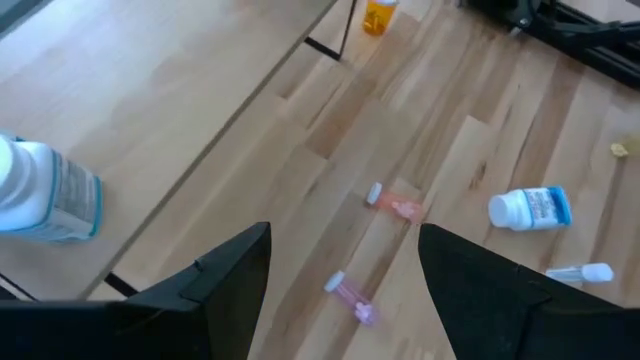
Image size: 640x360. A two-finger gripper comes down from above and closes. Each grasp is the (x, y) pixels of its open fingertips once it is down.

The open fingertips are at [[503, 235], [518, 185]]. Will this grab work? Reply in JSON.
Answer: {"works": true}

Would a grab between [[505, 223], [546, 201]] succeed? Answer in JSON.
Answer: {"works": false, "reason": "too_narrow"}

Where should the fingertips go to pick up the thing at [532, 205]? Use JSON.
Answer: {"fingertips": [[515, 187], [529, 239]]}

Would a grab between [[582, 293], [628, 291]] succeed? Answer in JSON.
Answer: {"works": false, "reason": "slips"}

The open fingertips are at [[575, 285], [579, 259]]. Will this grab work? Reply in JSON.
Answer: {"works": true}

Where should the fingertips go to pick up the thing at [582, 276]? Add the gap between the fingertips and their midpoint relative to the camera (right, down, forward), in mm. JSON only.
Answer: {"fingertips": [[575, 256], [585, 291]], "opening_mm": 39, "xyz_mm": [294, 103, 364]}

